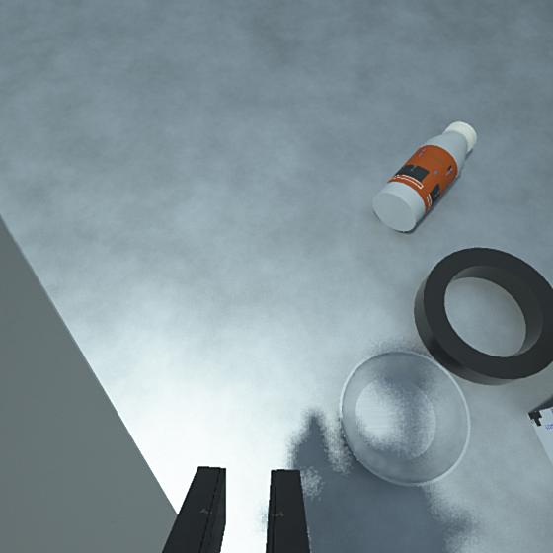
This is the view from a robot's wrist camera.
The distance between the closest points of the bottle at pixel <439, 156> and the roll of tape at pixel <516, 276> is 1.5 in.
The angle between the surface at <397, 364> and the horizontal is 53°.
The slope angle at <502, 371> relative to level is 0°.
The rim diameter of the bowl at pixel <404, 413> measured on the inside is 3.4 in.
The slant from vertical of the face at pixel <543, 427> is 0°.
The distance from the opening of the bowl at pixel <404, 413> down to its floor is 0.9 in.
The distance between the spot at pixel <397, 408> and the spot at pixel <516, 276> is 5.7 in.
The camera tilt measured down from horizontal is 65°.
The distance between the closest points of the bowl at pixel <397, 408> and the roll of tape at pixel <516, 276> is 0.5 in.
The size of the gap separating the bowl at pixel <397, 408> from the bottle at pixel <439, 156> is 4.4 in.
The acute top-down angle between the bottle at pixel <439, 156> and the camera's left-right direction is 49°.
